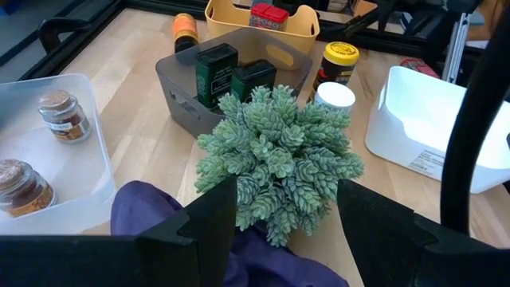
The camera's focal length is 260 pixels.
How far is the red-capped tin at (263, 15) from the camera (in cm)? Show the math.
True span ≈ 6.9 cm
Edge pixels: (250, 13), (286, 19)
Apparent span = √((286 - 250)² + (19 - 13)²) = 36 px
Distance from the camera = focal length × true span / apparent span = 260 × 6.9 / 36 = 49.8 cm
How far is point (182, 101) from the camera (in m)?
0.33
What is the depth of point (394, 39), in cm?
63.8
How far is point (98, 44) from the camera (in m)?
0.48
